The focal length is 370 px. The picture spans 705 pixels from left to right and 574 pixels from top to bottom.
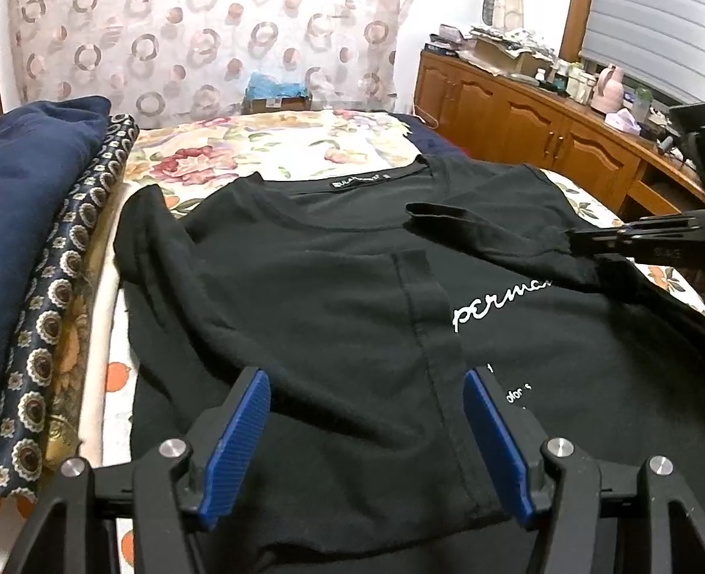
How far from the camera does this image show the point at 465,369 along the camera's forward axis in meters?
0.190

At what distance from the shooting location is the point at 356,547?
0.120 m

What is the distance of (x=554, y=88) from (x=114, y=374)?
1.939 meters

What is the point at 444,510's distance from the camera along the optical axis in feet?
0.435

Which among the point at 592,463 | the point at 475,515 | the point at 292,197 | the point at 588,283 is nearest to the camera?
the point at 592,463

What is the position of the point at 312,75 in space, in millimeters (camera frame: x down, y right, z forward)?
(-1156, -228, 1795)

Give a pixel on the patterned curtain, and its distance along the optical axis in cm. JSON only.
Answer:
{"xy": [203, 15], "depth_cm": 137.0}

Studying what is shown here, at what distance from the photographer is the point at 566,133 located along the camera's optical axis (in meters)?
1.206

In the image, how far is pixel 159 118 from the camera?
1625 millimetres

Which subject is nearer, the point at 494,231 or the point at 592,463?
the point at 592,463

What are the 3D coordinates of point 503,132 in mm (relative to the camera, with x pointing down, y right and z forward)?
(-719, 702, 1531)

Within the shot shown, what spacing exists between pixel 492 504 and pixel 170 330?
6.88 inches

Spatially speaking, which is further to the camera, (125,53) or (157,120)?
(157,120)

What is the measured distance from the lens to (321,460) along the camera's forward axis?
0.482ft

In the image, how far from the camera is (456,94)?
5.812 feet

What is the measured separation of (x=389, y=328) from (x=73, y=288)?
17.0 centimetres

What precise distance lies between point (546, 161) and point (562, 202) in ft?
4.023

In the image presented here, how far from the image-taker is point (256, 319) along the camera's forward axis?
0.191 meters
